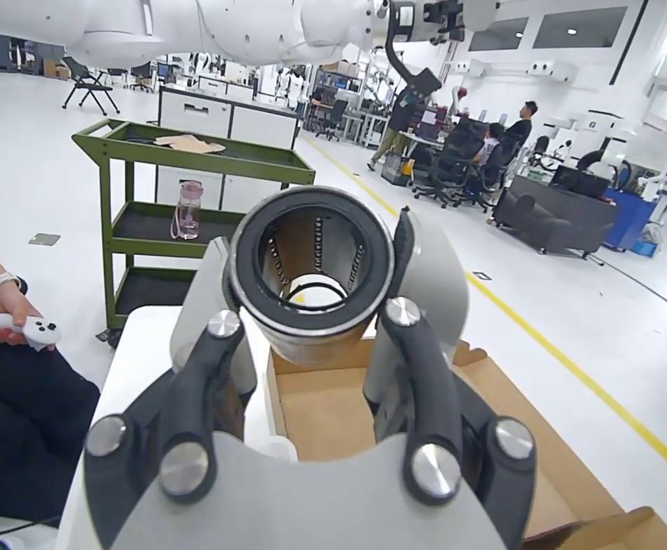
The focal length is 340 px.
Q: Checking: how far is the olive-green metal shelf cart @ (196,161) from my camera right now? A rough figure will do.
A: about 3 ft
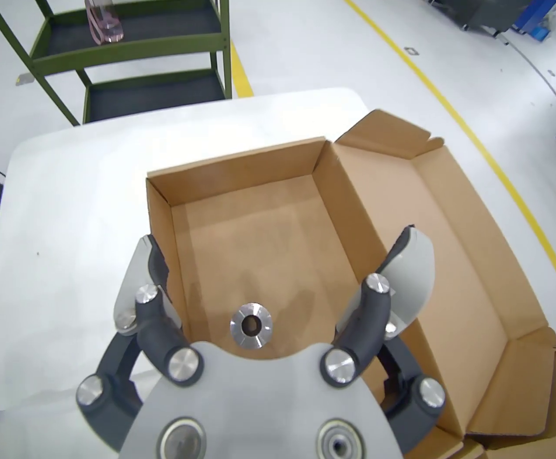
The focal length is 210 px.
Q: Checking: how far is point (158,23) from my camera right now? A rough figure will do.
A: about 2 ft
